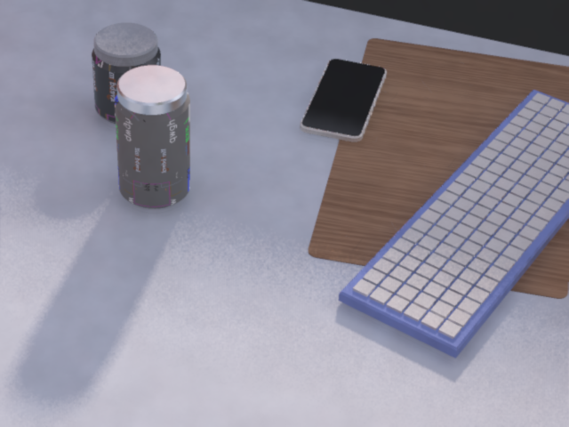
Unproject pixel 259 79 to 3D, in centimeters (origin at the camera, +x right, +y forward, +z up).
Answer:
(-3.0, 155.4, 16.0)

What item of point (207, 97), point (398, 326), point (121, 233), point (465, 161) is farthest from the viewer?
point (207, 97)

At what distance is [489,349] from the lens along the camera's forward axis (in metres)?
1.227

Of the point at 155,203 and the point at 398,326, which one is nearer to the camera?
the point at 398,326

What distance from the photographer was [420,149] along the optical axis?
1459 millimetres

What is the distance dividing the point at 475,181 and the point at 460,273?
0.150 metres

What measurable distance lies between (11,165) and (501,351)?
22.23 inches

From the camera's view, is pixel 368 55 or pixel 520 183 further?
pixel 368 55

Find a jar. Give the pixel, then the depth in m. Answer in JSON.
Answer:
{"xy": [153, 136], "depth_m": 1.294}

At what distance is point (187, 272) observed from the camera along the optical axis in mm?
1290

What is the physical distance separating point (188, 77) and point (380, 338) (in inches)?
18.57

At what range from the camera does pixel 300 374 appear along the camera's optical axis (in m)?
1.192

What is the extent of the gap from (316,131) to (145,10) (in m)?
0.336

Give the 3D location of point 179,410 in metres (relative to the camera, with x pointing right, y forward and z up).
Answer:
(-0.094, 1.152, -0.175)

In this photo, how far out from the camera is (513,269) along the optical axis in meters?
1.292

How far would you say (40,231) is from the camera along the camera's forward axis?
4.353ft

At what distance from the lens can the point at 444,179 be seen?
1.420 meters

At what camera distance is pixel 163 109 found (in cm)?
127.9
